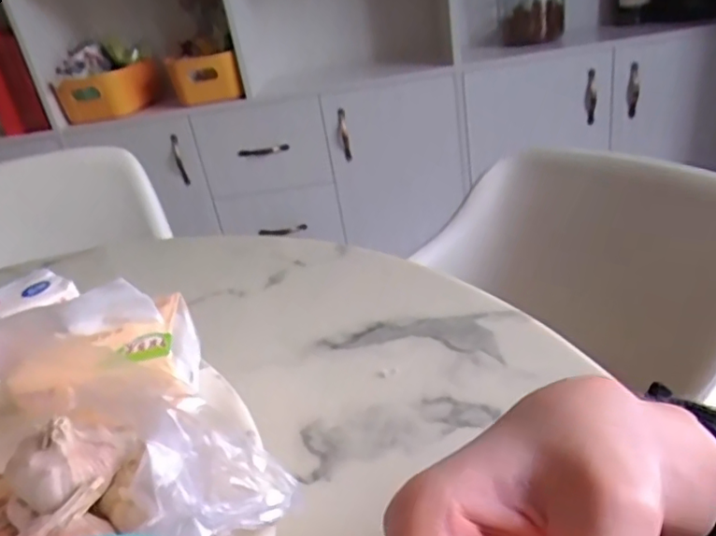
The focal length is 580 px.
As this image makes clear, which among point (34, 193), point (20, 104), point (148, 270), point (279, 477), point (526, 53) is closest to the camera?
point (279, 477)

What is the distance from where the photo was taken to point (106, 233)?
1.183 metres

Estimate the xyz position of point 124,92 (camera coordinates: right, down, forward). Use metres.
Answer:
(-0.641, -0.482, 1.597)

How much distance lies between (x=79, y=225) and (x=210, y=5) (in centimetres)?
79.7

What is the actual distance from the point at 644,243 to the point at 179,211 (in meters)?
1.238

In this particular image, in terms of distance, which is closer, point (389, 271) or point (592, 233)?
point (389, 271)

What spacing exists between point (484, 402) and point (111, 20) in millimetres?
1594

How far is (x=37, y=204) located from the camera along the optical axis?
114.8 centimetres

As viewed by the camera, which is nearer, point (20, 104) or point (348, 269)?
point (348, 269)

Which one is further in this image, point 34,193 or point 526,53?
point 526,53

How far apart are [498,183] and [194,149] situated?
939mm

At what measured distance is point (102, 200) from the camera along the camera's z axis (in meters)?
1.173

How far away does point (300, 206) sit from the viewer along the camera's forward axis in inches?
67.50

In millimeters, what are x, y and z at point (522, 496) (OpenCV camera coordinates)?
(40, 56, 143)

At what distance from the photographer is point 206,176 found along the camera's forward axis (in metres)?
1.674

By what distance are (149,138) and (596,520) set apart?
5.433 ft

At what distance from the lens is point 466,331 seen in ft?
1.887

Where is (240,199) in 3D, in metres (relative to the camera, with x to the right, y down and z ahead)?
(-0.345, -0.202, 1.708)

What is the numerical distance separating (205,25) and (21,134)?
591 mm

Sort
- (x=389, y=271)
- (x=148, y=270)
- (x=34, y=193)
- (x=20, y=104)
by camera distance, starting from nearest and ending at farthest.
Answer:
1. (x=389, y=271)
2. (x=148, y=270)
3. (x=34, y=193)
4. (x=20, y=104)

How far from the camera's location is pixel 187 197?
169.4 cm

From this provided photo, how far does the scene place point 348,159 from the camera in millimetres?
1623

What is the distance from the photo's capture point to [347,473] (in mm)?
437
